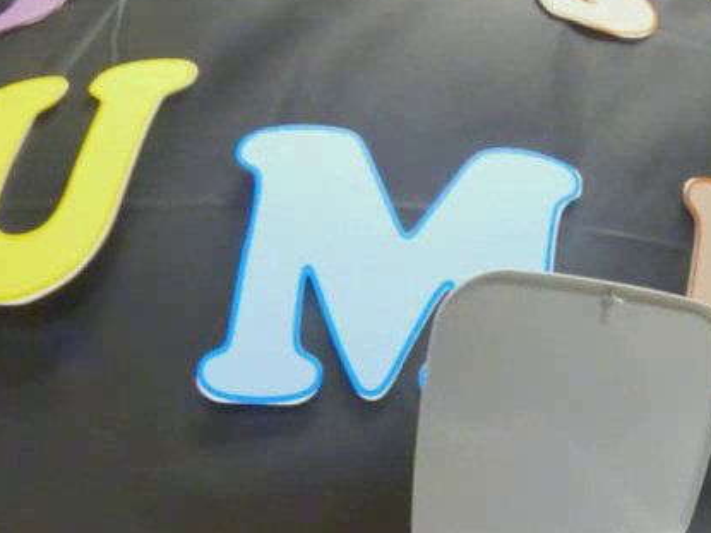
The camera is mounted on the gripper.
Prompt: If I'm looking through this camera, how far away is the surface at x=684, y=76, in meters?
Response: Around 0.714 m.

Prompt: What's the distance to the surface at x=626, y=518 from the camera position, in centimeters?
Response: About 30.1 cm from the camera.

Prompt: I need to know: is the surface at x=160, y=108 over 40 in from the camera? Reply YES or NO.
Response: NO

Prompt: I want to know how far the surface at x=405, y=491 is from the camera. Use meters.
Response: About 0.542 m from the camera.

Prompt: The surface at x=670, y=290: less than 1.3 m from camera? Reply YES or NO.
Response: YES

